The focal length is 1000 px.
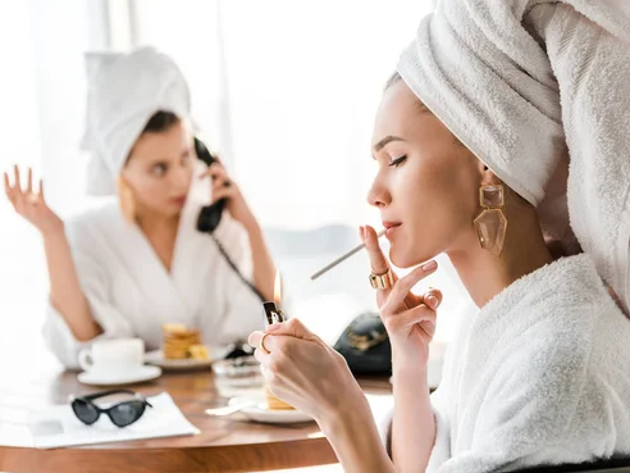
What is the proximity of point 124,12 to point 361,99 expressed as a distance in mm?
743

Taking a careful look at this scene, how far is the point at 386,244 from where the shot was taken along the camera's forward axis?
3090mm

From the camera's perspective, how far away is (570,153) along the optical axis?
1.19 meters

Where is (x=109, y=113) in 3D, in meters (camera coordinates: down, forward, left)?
(-0.33, 2.71, 0.56)

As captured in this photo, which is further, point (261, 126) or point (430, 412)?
point (261, 126)

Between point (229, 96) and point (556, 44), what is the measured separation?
188 centimetres

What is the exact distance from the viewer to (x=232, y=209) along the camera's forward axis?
2701 mm

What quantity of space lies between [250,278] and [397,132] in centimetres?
141

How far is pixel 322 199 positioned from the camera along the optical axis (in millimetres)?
3078

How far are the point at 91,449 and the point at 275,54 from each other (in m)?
1.66

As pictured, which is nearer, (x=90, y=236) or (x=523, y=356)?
(x=523, y=356)

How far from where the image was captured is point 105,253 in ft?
8.67

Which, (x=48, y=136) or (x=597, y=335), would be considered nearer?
(x=597, y=335)

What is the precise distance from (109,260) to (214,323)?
1.06 ft

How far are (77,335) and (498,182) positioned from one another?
147 centimetres

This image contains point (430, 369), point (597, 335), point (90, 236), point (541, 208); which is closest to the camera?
point (597, 335)

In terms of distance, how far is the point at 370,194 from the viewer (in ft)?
4.31

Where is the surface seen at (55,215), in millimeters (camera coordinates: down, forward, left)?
(-52, 2557, 661)

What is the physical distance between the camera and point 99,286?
2573 millimetres

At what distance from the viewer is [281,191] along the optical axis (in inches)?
120

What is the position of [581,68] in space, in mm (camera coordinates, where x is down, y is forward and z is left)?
(-192, 1146, -305)

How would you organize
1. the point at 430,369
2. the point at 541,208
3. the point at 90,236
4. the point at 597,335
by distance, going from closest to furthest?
the point at 597,335
the point at 541,208
the point at 430,369
the point at 90,236

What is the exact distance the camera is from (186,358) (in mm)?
2277
